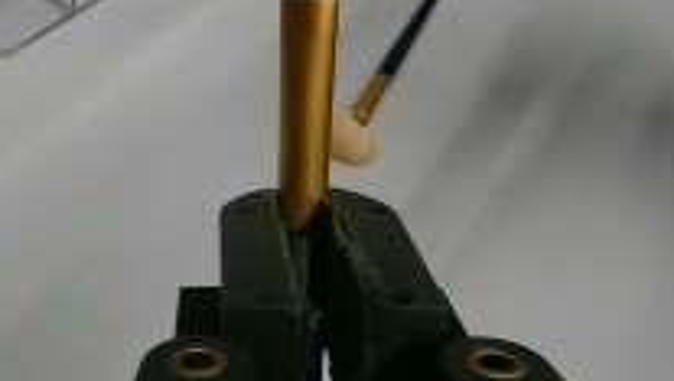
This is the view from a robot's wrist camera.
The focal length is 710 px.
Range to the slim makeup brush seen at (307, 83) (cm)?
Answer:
About 8.9 centimeters from the camera.
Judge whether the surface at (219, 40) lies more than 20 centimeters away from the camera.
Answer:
Yes.
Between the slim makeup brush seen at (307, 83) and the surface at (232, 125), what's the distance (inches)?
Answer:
About 8.6 inches, straight-line.
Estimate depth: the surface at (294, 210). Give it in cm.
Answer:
Roughly 9.7 centimeters from the viewpoint.
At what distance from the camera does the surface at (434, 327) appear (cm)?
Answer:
Estimated at 7.6 centimeters.
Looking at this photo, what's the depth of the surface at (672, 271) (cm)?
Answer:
It's roughly 33.6 centimeters from the lens.
